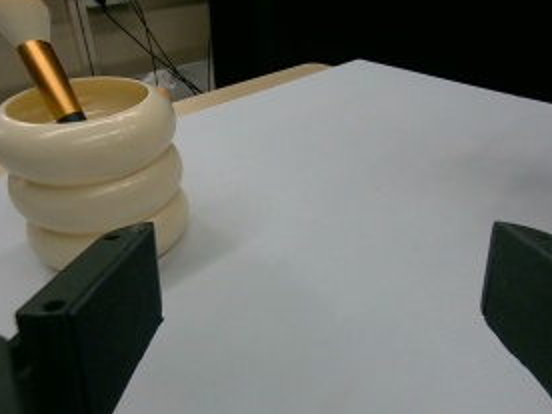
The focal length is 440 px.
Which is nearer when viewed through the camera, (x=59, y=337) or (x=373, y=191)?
(x=59, y=337)

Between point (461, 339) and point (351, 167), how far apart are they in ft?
0.66

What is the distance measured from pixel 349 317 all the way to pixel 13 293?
0.20 metres

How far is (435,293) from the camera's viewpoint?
0.26m

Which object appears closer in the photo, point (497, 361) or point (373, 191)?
point (497, 361)

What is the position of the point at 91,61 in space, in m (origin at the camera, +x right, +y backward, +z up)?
(-0.661, -1.578, 0.522)

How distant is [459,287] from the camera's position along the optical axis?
26.6cm

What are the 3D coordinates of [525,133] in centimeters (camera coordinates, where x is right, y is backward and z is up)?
(26.7, -45.8, 7.9)

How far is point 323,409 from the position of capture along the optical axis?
0.20 meters

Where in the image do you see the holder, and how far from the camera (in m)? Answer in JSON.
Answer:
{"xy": [89, 165], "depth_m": 0.228}

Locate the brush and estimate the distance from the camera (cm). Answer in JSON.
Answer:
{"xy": [37, 49], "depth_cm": 25.6}

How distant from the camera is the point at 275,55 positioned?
1.45 m

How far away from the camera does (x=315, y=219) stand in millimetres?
329

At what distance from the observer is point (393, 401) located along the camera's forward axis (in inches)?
7.91

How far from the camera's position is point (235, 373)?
215 millimetres

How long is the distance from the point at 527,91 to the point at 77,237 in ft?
3.18

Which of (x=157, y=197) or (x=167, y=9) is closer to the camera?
(x=157, y=197)

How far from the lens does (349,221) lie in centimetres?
32.7

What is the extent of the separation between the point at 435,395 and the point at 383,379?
25 mm
